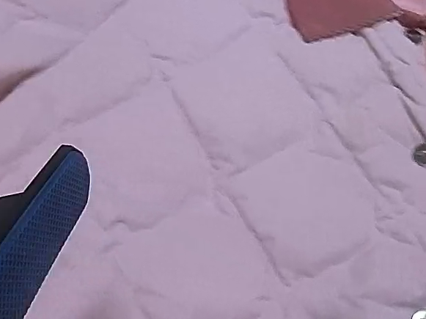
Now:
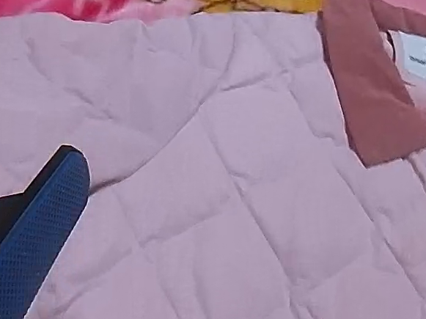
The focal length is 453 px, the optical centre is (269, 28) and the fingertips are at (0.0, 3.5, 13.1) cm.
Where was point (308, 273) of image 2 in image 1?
[234, 158]
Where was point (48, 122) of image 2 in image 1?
out of view
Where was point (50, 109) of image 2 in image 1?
out of view
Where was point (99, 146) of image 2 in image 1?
[27, 43]
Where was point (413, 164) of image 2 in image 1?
[366, 39]
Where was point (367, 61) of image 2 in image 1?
out of view
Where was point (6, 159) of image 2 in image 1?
out of view
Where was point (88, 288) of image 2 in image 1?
[5, 173]
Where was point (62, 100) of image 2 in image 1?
out of view
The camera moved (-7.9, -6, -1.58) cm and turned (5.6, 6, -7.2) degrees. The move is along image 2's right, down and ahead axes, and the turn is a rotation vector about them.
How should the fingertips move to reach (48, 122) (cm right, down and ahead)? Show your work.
Match in image 1: out of view, so can't triangulate
Depth ≈ 25.3 cm
Right of the camera ≈ -13.8 cm
Down from the camera ≈ 5.8 cm
Offset = (right, down, depth) − fingertips = (-13.8, 5.8, 25.3) − (0.0, 3.5, 13.1) = (-13.8, 2.3, 12.2) cm
Between the fingers? no
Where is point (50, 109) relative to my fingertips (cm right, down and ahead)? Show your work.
Match in image 1: out of view, so can't triangulate
Depth ≈ 26.1 cm
Right of the camera ≈ -14.0 cm
Down from the camera ≈ 5.1 cm
Offset = (right, down, depth) − fingertips = (-14.0, 5.1, 26.1) − (0.0, 3.5, 13.1) = (-14.0, 1.6, 13.0) cm
Between the fingers? no
